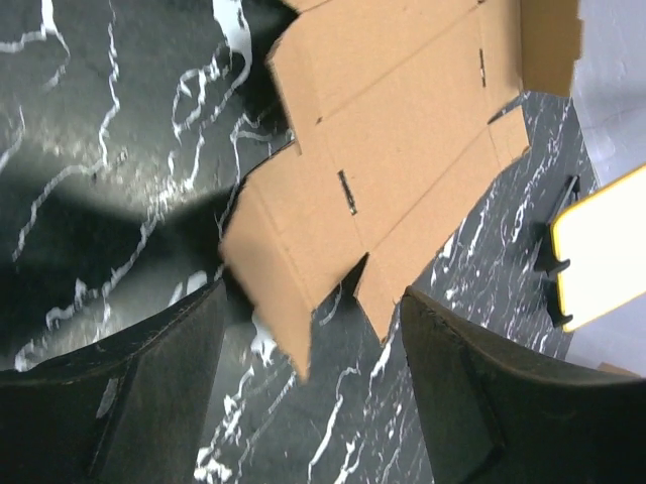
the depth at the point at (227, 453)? 8 in
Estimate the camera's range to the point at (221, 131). 7 in
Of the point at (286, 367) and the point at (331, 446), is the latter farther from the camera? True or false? true
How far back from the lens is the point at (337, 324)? 10 in
